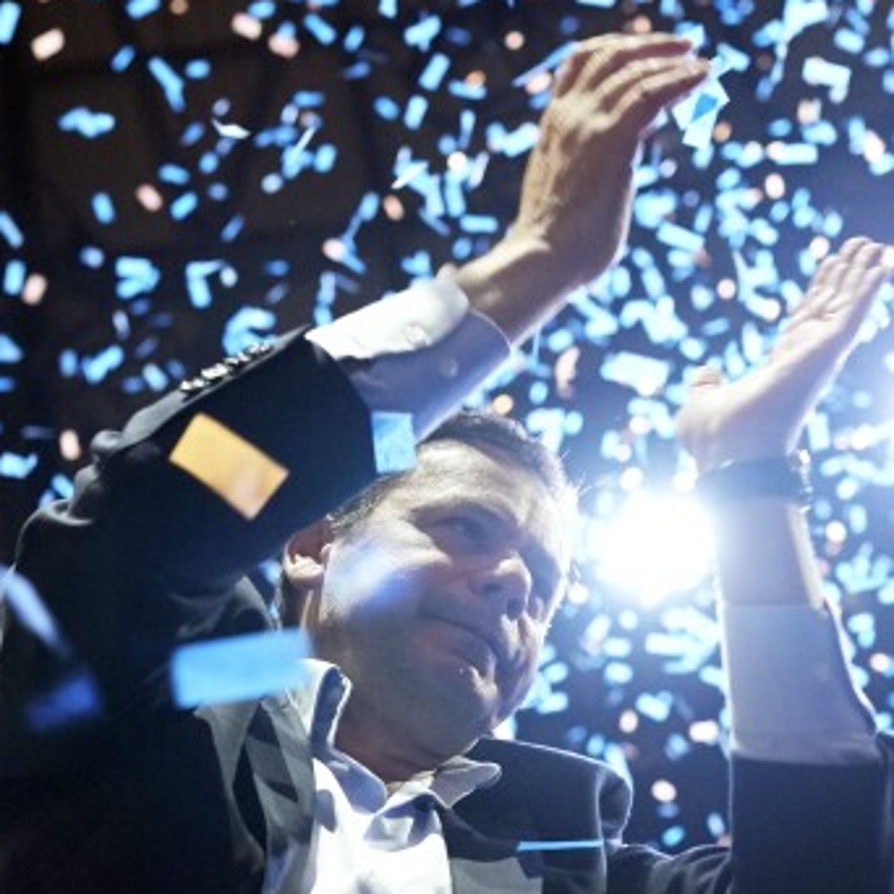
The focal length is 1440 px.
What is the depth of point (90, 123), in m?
3.364
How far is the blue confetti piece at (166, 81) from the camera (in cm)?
340.4
